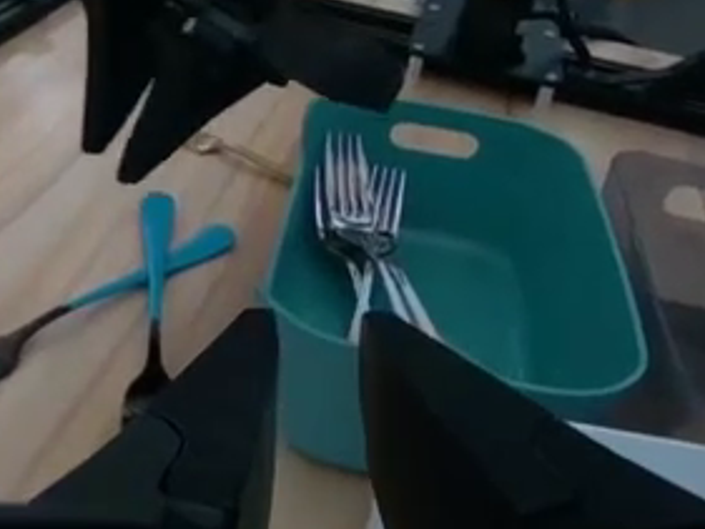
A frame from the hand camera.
How far is the teal tray located at 550,294 located from the surface at 357,515? Give it in mm. 159 millimetres
Give me the direct distance from the surface at 264,156 to the surface at 651,372. Give it in mm. 294 millimetres
Work out how far the teal tray located at 550,294 is from the camera's viewpoint. Give it in mm. 421 millimetres
